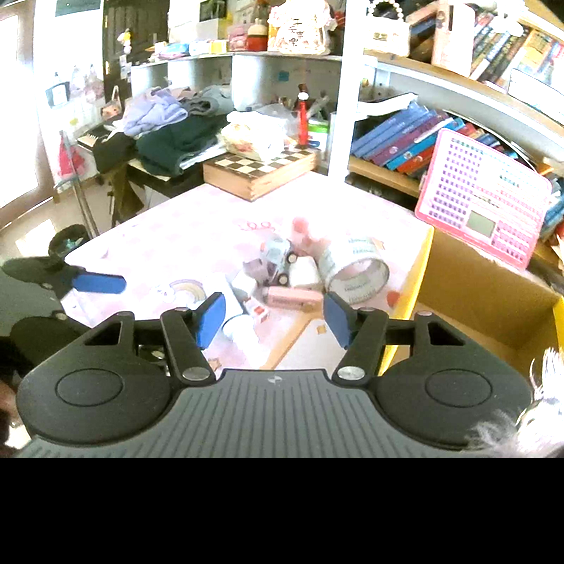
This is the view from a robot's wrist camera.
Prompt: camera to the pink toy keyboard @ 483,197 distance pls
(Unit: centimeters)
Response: 43.3 cm.

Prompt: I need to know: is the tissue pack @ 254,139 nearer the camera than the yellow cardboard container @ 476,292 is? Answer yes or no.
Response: No.

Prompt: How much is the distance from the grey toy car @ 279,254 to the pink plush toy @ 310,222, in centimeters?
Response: 6.4 cm.

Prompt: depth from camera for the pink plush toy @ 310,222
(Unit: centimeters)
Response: 35.0 cm.

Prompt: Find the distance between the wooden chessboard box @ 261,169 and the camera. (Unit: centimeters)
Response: 54.1 cm.

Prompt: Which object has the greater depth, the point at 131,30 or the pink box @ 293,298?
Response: The point at 131,30.

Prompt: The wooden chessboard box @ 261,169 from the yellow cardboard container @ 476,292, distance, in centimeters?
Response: 45.6 cm.

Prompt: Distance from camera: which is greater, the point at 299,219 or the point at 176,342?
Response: The point at 299,219.

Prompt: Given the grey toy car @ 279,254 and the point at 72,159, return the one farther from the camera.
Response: The point at 72,159.

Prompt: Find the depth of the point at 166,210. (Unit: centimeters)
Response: 48.8 cm.

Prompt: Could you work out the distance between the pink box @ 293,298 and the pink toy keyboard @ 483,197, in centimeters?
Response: 47.6 cm.

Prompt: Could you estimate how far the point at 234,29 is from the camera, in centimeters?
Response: 67.1 cm.

